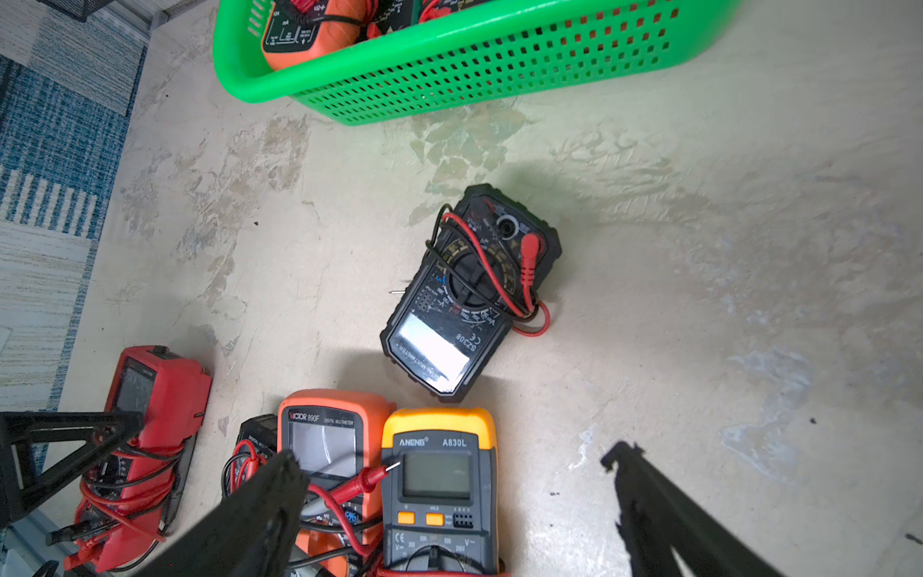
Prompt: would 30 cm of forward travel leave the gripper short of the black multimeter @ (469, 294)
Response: no

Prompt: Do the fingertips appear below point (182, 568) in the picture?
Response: no

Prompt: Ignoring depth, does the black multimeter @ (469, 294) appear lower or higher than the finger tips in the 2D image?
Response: higher

